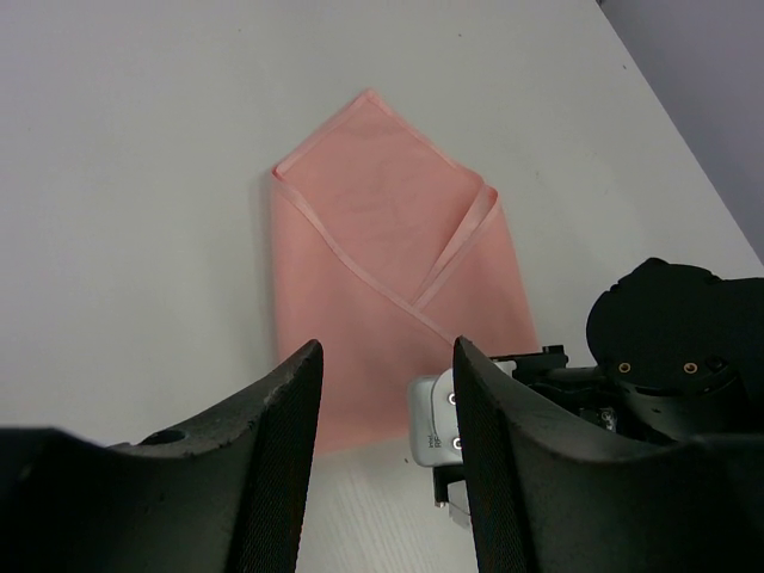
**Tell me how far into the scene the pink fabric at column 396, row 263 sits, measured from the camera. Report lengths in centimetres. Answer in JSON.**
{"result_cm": 41.7}

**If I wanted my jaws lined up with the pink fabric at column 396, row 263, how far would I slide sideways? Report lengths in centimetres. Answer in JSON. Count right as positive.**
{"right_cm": 0.9}

